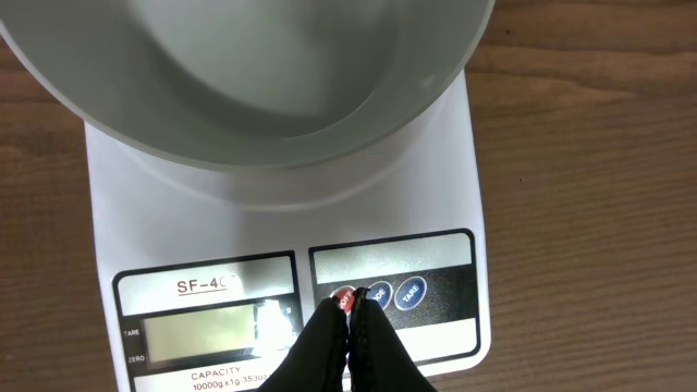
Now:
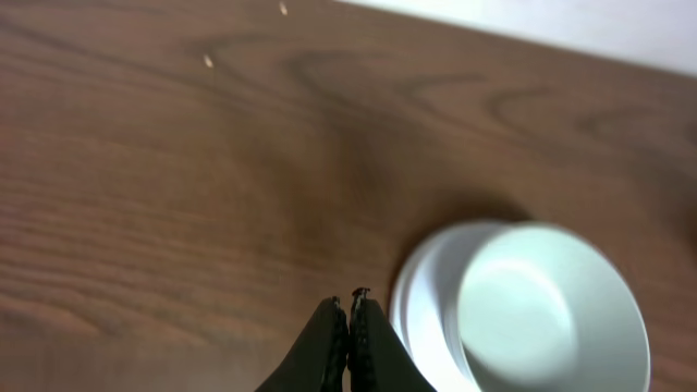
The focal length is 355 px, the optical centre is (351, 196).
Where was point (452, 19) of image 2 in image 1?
out of view
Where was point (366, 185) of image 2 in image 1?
out of view
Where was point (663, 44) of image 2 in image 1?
out of view
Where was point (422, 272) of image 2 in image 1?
out of view
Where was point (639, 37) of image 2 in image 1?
out of view
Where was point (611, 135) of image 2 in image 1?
out of view
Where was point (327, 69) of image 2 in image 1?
out of view
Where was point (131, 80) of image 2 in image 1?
out of view
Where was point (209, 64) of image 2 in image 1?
out of view
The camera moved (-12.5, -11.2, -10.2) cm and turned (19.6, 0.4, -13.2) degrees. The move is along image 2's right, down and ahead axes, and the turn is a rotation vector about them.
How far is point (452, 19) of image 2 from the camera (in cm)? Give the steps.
Same point in image 1: out of view, so can't triangulate
Estimated depth: about 38.6 cm
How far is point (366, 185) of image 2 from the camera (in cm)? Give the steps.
Same point in image 1: out of view, so can't triangulate
Estimated depth: about 30.5 cm
